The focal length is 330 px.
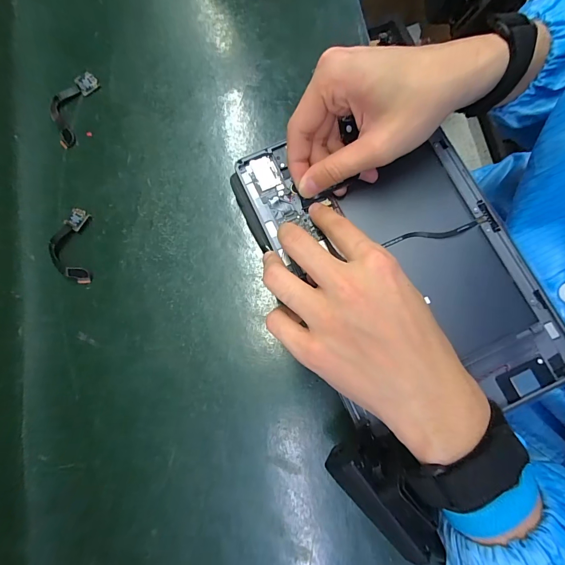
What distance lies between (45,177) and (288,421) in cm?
30.9

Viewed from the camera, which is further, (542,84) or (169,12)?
(169,12)

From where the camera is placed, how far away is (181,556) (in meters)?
0.25

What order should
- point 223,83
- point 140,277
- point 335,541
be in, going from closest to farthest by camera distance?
point 335,541, point 140,277, point 223,83

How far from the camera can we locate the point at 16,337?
0.28 m

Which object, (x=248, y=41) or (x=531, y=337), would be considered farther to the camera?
(x=248, y=41)

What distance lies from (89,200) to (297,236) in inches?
8.37

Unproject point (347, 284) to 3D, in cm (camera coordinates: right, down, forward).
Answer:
(3.6, 0.1, 18.7)

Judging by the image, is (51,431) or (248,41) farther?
(248,41)

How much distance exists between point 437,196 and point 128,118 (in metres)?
0.29

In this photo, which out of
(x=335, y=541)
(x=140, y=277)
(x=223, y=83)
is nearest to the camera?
(x=335, y=541)

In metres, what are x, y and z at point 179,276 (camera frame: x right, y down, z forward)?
(-0.089, -0.005, 0.289)

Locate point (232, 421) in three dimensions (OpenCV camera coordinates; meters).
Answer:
(-0.040, 0.110, 0.264)

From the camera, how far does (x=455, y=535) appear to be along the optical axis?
0.630 ft

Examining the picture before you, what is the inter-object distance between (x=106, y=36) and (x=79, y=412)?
0.36m

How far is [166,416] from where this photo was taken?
0.869ft

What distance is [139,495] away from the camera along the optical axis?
0.26 metres

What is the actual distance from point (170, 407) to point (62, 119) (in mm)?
288

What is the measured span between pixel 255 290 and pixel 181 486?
0.16 metres

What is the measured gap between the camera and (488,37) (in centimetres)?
21.8

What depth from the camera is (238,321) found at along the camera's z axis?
10.96 inches

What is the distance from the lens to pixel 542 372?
237 millimetres

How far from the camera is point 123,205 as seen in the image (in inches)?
11.91
